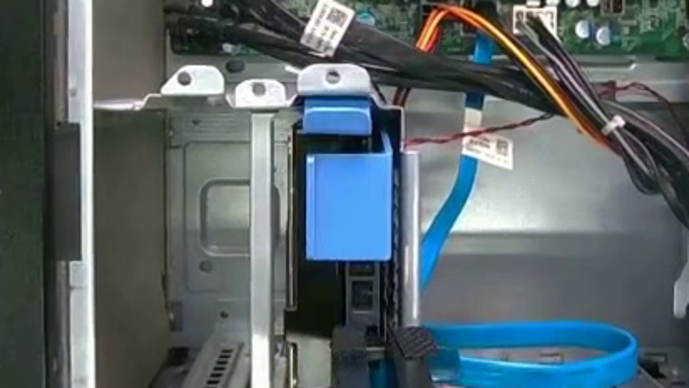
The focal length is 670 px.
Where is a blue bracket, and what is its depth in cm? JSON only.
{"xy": [348, 184], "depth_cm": 16.2}
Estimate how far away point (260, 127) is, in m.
0.164
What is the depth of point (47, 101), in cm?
14.7
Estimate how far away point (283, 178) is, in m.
0.167
